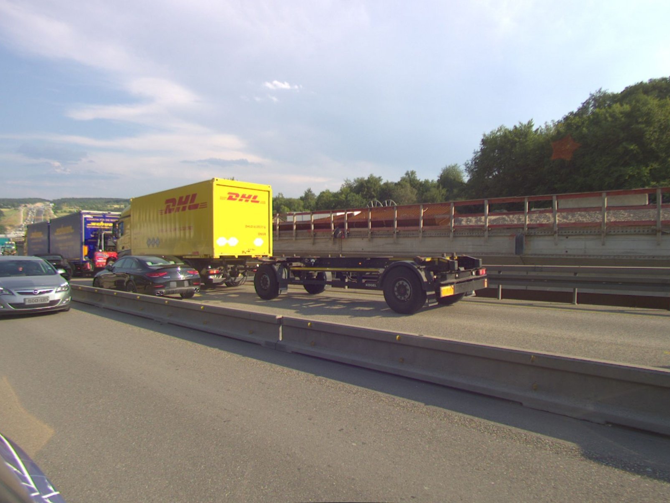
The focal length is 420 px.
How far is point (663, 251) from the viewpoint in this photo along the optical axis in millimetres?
13967

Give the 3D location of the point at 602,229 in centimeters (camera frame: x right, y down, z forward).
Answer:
(981, -80, 1501)

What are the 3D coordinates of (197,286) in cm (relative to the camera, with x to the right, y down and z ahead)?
(-407, 100, 1251)

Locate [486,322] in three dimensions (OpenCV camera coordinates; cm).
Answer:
(302, 136, 822)

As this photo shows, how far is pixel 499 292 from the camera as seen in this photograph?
11.9 m

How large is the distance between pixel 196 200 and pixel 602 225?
14949 millimetres

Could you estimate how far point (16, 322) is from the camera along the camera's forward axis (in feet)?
31.6

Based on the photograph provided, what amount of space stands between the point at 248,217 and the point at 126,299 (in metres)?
6.12

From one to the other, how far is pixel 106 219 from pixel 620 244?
2769cm

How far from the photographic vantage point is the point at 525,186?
70.5m

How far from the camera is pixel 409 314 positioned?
9440 millimetres

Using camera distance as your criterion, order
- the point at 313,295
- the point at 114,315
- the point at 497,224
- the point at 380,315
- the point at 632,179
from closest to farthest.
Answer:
the point at 380,315 < the point at 114,315 < the point at 313,295 < the point at 497,224 < the point at 632,179

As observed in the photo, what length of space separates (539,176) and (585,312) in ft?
213

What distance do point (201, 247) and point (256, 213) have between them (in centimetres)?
236

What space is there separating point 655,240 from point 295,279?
12446 mm

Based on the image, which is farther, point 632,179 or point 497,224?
point 632,179

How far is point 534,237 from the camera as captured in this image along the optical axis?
16654mm

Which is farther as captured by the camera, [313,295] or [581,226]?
[581,226]

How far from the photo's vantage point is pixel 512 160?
7591 cm

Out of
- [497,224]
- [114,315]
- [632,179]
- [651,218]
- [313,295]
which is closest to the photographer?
[114,315]

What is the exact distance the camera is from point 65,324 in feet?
30.1

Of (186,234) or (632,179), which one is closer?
(186,234)

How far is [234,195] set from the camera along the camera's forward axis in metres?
15.4
